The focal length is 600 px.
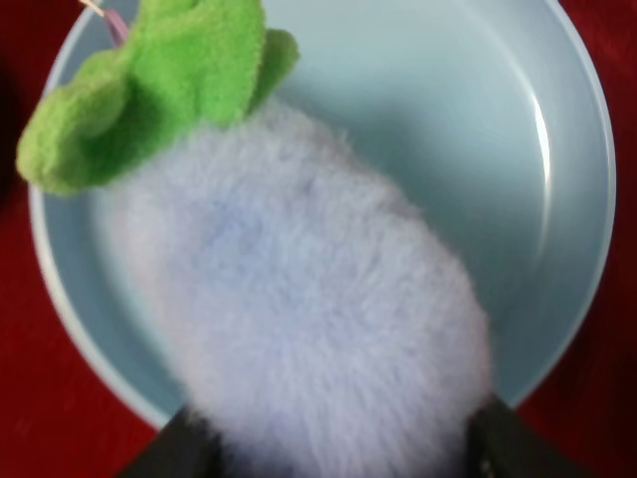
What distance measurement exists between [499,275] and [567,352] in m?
0.047

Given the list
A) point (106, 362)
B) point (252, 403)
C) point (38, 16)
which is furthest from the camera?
point (38, 16)

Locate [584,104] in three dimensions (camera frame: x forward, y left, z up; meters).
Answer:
(0.251, -0.110, 0.054)

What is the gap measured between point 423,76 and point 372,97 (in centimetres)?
2.3

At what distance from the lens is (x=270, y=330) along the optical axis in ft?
0.297

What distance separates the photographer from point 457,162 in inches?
10.14

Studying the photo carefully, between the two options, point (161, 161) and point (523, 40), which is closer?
point (161, 161)

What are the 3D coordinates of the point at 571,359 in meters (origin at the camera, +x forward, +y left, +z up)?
(0.267, -0.111, -0.054)

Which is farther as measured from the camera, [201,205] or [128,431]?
[128,431]

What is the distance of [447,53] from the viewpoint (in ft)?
0.839

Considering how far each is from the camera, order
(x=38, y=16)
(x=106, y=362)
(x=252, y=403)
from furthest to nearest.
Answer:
(x=38, y=16) > (x=106, y=362) > (x=252, y=403)

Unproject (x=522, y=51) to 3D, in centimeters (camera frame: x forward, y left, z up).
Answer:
(25.5, -8.5, 7.7)

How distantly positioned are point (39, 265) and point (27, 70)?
7.9cm

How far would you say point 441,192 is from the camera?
25.7 cm

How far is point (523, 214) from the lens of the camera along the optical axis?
260 mm

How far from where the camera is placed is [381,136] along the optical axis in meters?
0.255

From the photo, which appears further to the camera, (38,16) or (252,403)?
(38,16)

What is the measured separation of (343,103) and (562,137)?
0.305 feet

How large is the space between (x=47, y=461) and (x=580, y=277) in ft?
0.751

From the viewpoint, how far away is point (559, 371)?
10.50 inches

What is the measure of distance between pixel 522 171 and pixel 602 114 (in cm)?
3.8

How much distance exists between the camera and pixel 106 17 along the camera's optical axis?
8.77 inches

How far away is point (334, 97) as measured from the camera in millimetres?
252
